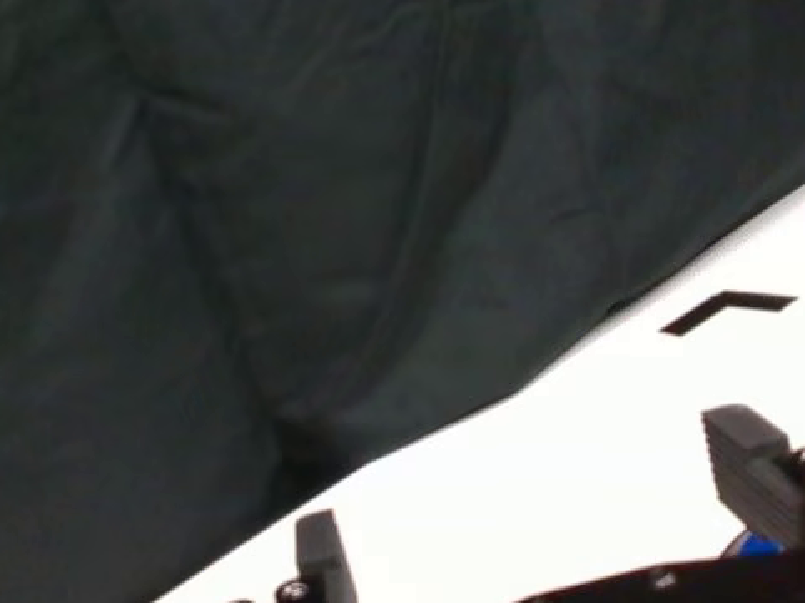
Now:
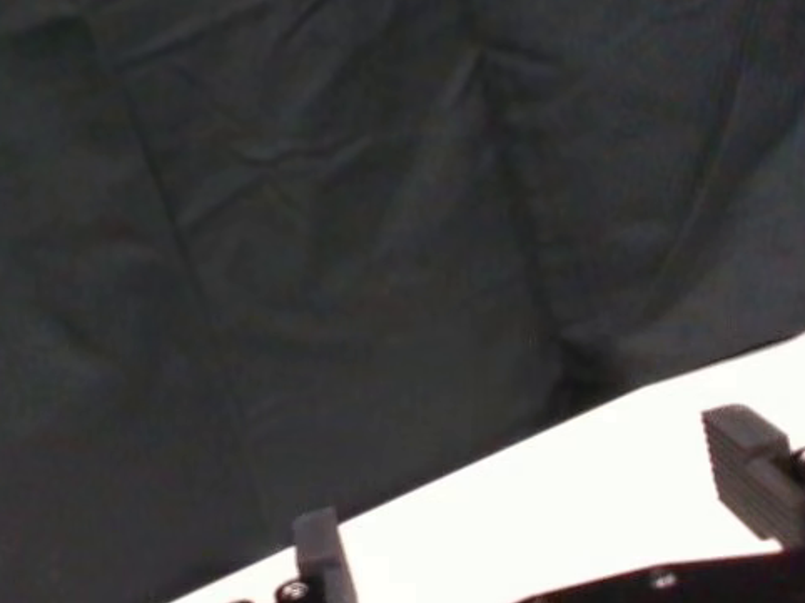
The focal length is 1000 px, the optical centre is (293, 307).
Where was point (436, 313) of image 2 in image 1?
[118, 412]
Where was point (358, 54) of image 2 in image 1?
out of view
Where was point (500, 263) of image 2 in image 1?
[192, 343]
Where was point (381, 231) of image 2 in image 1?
[34, 322]
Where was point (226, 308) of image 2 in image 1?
out of view
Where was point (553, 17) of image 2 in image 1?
[221, 56]
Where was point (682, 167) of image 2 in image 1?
[383, 220]
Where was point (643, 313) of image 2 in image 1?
[360, 383]
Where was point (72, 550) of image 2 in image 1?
out of view
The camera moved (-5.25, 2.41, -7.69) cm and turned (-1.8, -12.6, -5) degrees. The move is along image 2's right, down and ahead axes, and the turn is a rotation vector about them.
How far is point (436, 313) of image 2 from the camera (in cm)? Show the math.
In image 1: (118, 412)
Lens distortion: small
Without the rotation = (118, 412) rotated by (1.8, 12.6, 5) degrees = (333, 373)
Shift in x = 333 - 436 = -103 px
Pixels from centre = 333 - 293 = 40 px
Depth = (focal length * move right - pixels from centre * move ahead) / shift = (1000 * (-5.25) - 40 * (-7.69)) / (-103) = (-5250 - (-307.6)) / (-103) = -4942.4 / (-103) = 48.0 cm
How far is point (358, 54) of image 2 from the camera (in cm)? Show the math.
In image 1: out of view, so can't triangulate
Depth by eye ~ 43.6 cm
